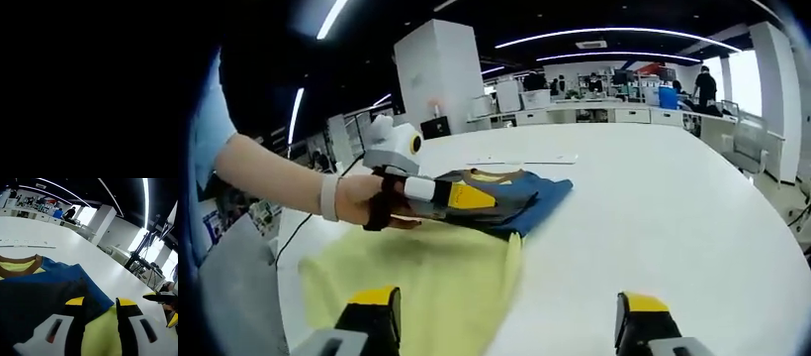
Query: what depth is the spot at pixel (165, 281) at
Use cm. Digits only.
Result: 277
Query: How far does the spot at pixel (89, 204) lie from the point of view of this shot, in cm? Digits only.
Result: 443
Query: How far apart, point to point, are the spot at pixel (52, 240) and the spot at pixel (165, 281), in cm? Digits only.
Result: 523
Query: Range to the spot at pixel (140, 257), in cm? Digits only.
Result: 62
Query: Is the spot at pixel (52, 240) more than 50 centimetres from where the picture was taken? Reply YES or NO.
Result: NO
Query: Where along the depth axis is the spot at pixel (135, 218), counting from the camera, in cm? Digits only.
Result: 324
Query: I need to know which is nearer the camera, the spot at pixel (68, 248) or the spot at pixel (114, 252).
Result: spot at pixel (68, 248)
